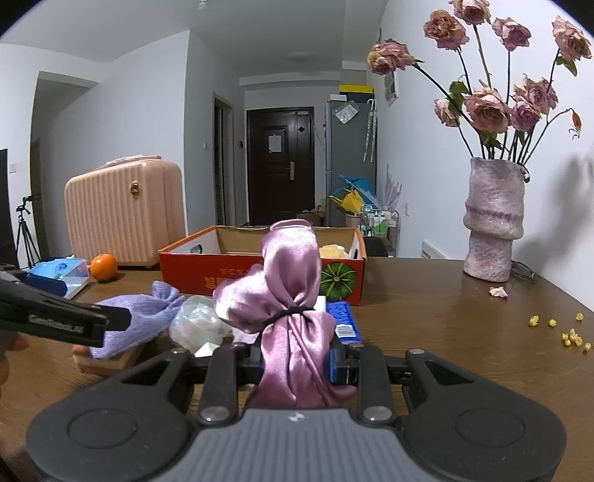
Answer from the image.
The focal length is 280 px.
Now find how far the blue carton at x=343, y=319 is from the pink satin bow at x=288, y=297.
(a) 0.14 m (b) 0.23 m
a
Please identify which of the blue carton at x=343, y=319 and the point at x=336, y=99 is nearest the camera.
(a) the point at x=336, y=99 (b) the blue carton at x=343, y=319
b
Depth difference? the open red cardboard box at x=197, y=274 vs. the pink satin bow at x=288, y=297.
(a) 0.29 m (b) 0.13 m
a
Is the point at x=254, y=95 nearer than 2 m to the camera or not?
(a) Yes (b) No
b
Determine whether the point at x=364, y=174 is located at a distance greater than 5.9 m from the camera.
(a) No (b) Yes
a
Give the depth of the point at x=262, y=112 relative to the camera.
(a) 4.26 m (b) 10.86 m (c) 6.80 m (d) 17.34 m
a
